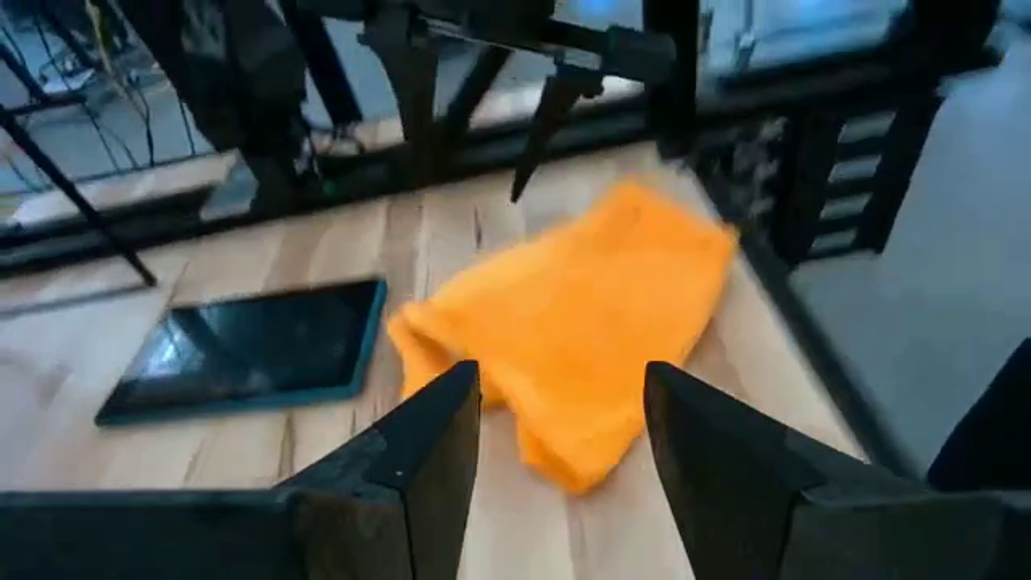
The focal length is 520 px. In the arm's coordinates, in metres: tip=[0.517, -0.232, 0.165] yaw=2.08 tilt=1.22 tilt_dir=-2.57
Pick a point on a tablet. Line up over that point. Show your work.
Tablet: pixel (242, 348)
Going straight down, the gripper lands: below the picture
Offset right in the picture ≈ -0.245 m
Offset up in the picture ≈ 0.195 m
Picture right, in the arm's axes = (cos(yaw), sin(yaw)) = (cos(2.08), sin(2.08)) = (-0.487, 0.873)
Picture up, in the arm's axes = (-sin(yaw), cos(yaw)) = (-0.873, -0.487)
Move = offset right * picture right + offset up * picture up = -0.245 * (-0.487, 0.873) + 0.195 * (-0.873, -0.487) = (-0.051, -0.309) m
New position = tip + move = (0.517, -0.232) + (-0.051, -0.309) = (0.466, -0.541) m
Length of the move = sqrt((-0.051)^2 + (-0.309)^2) = 0.313 m
Lined up before moving (within 0.02 m)? 0.313 >= 0.02, so no
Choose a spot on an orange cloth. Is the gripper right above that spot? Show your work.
Orange cloth: pixel (582, 314)
Going straight down, the gripper lands: below the picture
Offset right in the picture ≈ 0.005 m
Offset up in the picture ≈ 0.148 m
Picture right, in the arm's axes = (cos(yaw), sin(yaw)) = (cos(2.08), sin(2.08)) = (-0.487, 0.873)
Picture up, in the arm's axes = (-sin(yaw), cos(yaw)) = (-0.873, -0.487)
Move = offset right * picture right + offset up * picture up = 0.005 * (-0.487, 0.873) + 0.148 * (-0.873, -0.487) = (-0.132, -0.068) m
New position = tip + move = (0.517, -0.232) + (-0.132, -0.068) = (0.385, -0.300) m
Length of the move = sqrt((-0.132)^2 + (-0.068)^2) = 0.148 m
Lined up (within 0.02 m)? 0.148 >= 0.02, so no
